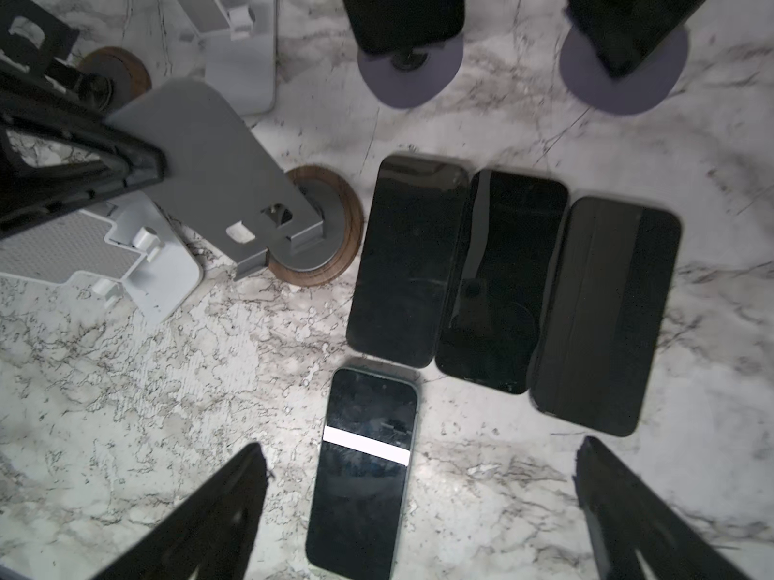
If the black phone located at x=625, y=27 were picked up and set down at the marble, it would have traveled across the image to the left.
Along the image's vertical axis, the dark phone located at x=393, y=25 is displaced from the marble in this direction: up.
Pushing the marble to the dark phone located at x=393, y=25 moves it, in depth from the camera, closer
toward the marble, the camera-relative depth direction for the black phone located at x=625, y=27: farther
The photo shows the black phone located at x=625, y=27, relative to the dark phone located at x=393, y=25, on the right.
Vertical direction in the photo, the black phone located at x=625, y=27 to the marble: down.
